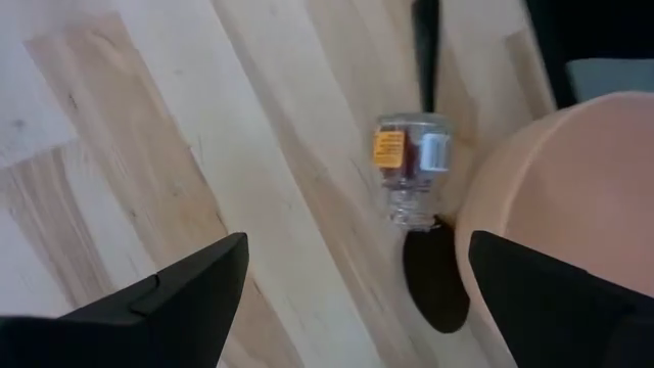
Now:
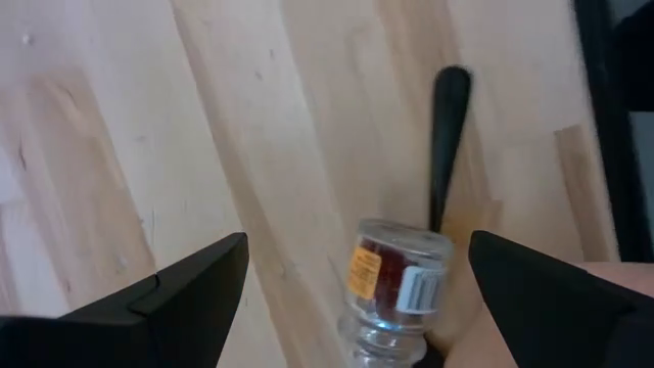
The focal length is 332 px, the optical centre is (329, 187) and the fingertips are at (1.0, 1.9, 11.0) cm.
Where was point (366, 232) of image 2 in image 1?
[384, 121]
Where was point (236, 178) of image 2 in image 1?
[266, 101]
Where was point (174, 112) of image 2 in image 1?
[204, 46]
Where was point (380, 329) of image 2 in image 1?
[409, 188]
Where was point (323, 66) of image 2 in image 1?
out of view
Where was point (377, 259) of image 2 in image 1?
[400, 134]
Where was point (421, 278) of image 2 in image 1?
[436, 142]
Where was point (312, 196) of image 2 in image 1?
[331, 107]
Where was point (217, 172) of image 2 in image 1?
[249, 97]
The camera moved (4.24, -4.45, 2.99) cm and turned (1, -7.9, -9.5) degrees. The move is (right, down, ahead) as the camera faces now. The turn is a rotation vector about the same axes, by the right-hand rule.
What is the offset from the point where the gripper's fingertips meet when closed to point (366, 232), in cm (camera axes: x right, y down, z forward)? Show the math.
Match in image 1: (384, 121)
Lens distortion: small
With the camera's turn undone = (384, 121) rotated by (-1, 7.9, 9.5) degrees = (442, 139)
Parallax in y = 139 − 232 = -93 px
Pixels from centre = 139 − 187 = -48 px
Depth = (focal length × move down − pixels from centre × move ahead) ÷ parallax = (332 × (-4.45) − (-48) × 2.99) ÷ (-93) = (-1477.4 − (-143.52)) ÷ (-93) = -1333.88 ÷ (-93) = 14.3 cm
Right of the camera = (x − centre x) × depth ÷ focal length = (366 − 329) × 14.3 ÷ 332 = 1.6 cm
Down from the camera = (y − centre y) × depth ÷ focal length = (232 − 187) × 14.3 ÷ 332 = 1.9 cm
From the fingertips = (right, down, depth) − fingertips = (1.6, 1.9, 14.3) − (1.0, 1.9, 11.0) = (0.6, 0.0, 3.3) cm
Is that point where the fingertips would close? no
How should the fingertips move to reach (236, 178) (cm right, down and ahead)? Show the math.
Match in image 1: (266, 101)
Lens distortion: small
With the camera's turn undone = (266, 101) rotated by (-1, 7.9, 9.5) degrees = (327, 103)
Parallax in x = 327 − 236 = 91 px
Pixels from centre = 327 − 329 = -2 px
Depth = (focal length × move right − pixels from centre × move ahead) ÷ parallax = (332 × 4.24 − (-2) × 2.99) ÷ 91 = (1407.68 − (-5.98)) ÷ 91 = 1413.66 ÷ 91 = 15.5 cm
Right of the camera = (x − centre x) × depth ÷ focal length = (236 − 329) × 15.5 ÷ 332 = -4.3 cm
Down from the camera = (y − centre y) × depth ÷ focal length = (178 − 187) × 15.5 ÷ 332 = -0.4 cm
From the fingertips = (right, down, depth) − fingertips = (-4.3, -0.4, 15.5) − (1.0, 1.9, 11.0) = (-5.3, -2.3, 4.5) cm
Is that point where the fingertips would close? no
